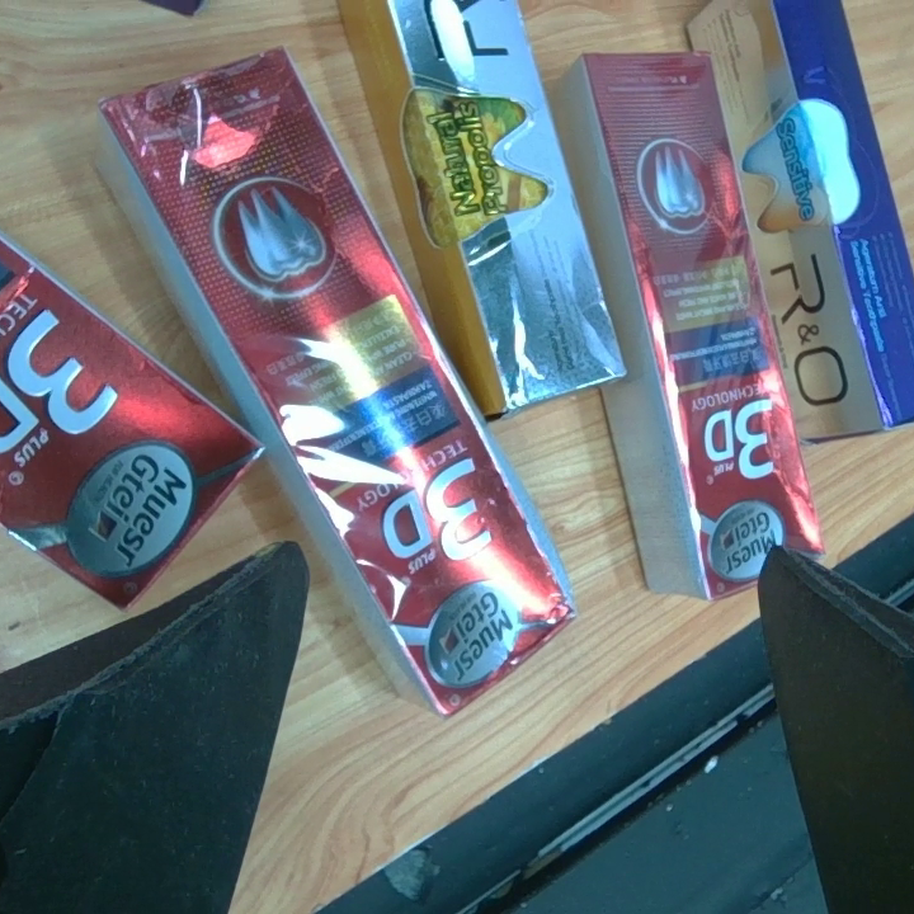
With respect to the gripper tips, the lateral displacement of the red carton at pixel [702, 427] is 5.9 cm to the right.
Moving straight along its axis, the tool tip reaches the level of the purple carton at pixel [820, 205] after 20.2 cm.
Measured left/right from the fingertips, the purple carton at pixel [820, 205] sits 10.9 cm to the right.
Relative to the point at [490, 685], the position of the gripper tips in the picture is higher.
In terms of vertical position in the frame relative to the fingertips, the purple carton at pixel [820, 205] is further up.
